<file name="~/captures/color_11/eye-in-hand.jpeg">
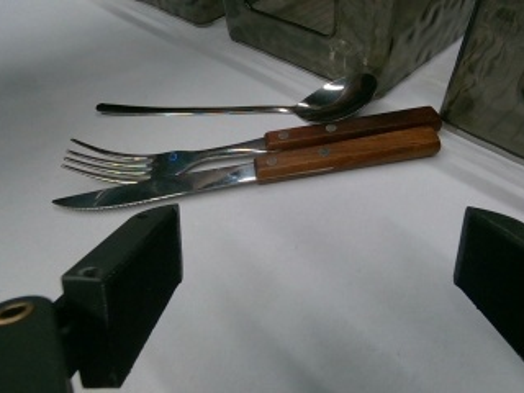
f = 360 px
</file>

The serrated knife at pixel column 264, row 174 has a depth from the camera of 0.18 metres.
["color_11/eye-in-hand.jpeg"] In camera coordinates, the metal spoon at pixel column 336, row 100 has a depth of 0.20 metres.
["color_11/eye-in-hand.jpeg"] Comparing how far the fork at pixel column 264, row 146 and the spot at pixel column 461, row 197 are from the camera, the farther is the fork at pixel column 264, row 146.
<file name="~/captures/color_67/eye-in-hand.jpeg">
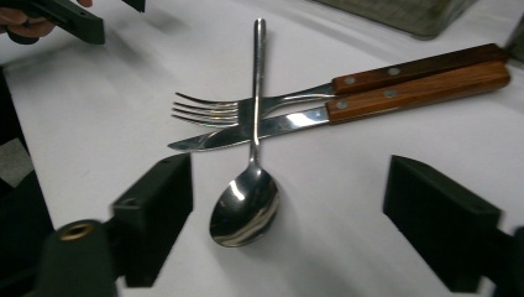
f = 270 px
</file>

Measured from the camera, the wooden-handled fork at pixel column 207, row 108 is 0.19 metres away.
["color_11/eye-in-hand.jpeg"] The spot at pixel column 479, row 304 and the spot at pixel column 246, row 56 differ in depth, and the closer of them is the spot at pixel column 479, row 304.
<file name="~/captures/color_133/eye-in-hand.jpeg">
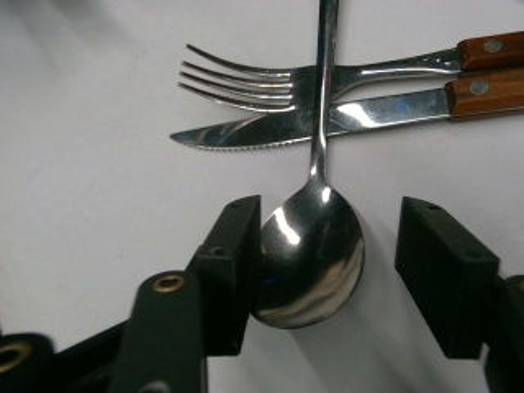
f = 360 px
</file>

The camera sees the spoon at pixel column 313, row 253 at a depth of 0.09 metres.
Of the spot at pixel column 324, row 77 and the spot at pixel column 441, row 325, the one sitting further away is the spot at pixel column 324, row 77.
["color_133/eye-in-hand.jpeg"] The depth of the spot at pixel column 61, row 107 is 0.18 metres.
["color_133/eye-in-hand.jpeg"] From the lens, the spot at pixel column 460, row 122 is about 0.12 metres away.
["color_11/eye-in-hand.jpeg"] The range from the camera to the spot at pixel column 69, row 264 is 0.17 metres.
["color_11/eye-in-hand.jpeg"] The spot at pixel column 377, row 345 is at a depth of 0.13 metres.
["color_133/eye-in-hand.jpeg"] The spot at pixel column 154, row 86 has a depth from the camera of 0.17 metres.
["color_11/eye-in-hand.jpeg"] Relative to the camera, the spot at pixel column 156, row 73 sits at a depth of 0.27 metres.
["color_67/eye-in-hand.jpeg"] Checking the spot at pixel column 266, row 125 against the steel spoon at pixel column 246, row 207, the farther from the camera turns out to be the spot at pixel column 266, row 125.
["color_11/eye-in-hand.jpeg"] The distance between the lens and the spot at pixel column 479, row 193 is 0.16 metres.
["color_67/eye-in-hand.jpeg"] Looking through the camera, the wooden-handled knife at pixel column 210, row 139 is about 0.17 metres away.
